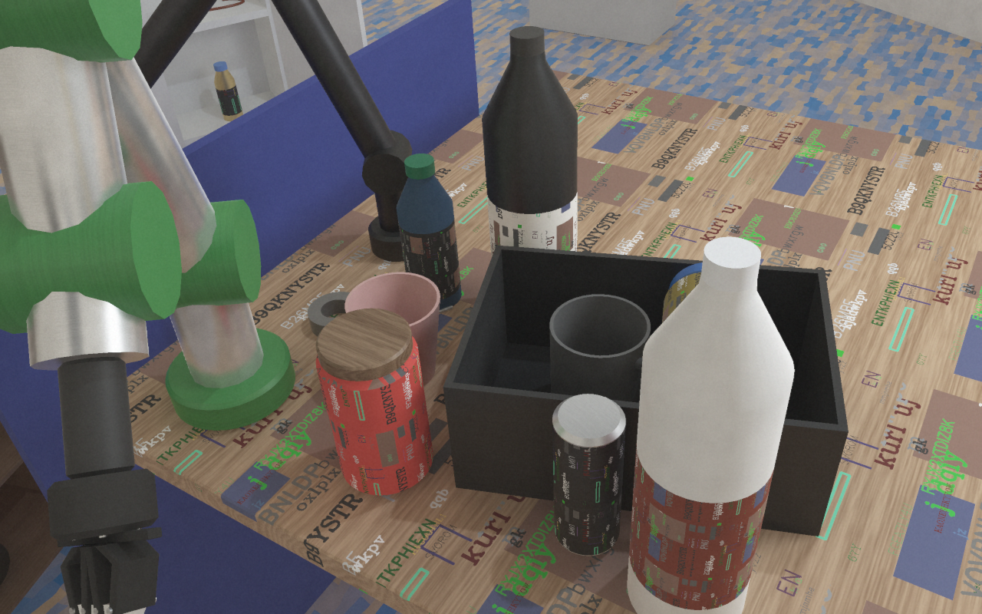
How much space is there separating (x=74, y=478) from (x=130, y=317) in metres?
0.10

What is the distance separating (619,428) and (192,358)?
41.5cm

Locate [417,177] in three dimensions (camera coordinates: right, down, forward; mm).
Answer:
(-73, -129, 856)

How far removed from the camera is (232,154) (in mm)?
1113

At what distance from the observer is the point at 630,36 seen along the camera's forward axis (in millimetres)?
3662

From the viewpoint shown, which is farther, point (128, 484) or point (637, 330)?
point (637, 330)

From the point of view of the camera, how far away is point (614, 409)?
24.47 inches

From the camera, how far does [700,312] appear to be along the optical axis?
475mm

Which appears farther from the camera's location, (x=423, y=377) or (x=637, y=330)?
(x=423, y=377)

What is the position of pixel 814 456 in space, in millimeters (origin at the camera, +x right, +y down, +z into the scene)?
(239, 110, 632)

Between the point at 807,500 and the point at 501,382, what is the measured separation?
30.5cm

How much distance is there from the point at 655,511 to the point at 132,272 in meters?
0.36

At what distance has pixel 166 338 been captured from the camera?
3.637ft

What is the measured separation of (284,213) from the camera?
1228 millimetres

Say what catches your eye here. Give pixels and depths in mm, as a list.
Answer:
- mug (598, 336): 815 mm
- bottle (531, 152): 759 mm

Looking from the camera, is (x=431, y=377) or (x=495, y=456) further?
(x=431, y=377)

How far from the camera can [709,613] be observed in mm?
599

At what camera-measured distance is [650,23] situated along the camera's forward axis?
3580 millimetres
